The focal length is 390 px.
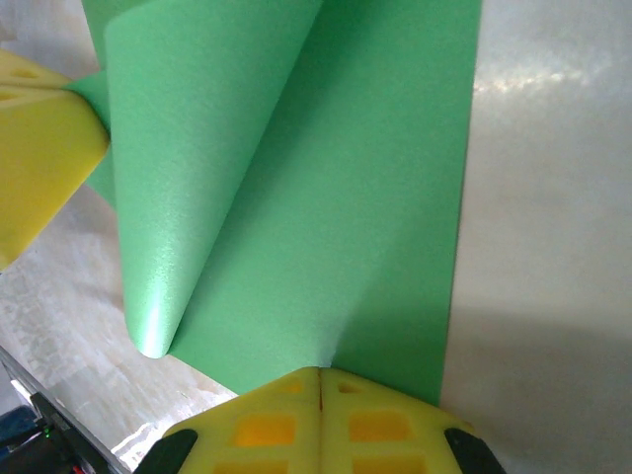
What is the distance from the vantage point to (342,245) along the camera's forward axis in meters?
0.073

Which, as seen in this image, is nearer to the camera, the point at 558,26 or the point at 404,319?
the point at 558,26

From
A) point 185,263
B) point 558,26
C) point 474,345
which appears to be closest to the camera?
point 558,26

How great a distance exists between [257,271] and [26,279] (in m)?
0.265

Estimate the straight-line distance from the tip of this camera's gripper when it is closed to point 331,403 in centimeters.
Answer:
2.2

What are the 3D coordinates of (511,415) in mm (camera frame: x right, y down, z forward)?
(33, 29, 65)

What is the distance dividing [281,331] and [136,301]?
0.040m

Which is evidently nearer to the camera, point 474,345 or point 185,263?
point 474,345

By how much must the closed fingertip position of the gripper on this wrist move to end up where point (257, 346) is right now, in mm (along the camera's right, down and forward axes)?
(-16, -7, 11)

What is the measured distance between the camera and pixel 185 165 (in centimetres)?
6.9

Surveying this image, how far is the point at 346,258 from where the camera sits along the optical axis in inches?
2.88

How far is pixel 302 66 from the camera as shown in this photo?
0.208ft

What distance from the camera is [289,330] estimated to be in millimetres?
93

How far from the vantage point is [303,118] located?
6.7 centimetres

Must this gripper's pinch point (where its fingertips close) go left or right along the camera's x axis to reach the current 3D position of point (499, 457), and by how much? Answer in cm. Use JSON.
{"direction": "right", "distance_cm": 3.2}

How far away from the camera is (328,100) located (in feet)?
0.207

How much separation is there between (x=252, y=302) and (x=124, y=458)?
267mm

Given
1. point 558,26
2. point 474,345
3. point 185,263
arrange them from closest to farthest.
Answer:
point 558,26, point 474,345, point 185,263

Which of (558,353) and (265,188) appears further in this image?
(265,188)

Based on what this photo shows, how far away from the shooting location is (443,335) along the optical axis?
0.067m

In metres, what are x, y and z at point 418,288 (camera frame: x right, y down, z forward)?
(0.017, 0.008, 0.066)

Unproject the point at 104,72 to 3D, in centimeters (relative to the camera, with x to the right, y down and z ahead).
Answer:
(-4.5, -3.6, 8.2)

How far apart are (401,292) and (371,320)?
0.033 feet

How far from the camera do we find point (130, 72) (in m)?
0.063

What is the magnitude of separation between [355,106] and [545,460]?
0.066 m

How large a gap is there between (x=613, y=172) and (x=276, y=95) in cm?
4.7

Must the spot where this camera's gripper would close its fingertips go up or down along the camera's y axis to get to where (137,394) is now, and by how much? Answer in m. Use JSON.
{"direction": "down", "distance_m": 0.044}
